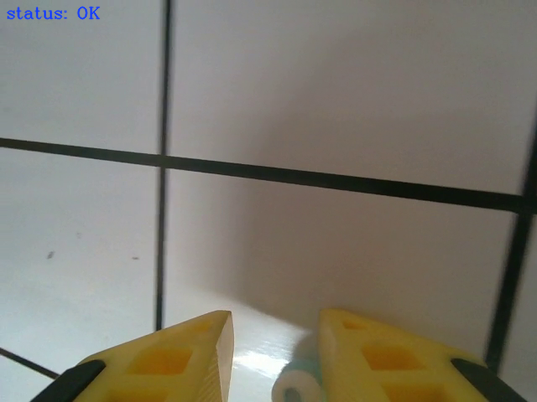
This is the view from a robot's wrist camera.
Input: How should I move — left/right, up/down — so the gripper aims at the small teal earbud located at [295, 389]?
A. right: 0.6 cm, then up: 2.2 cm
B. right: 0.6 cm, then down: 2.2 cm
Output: B
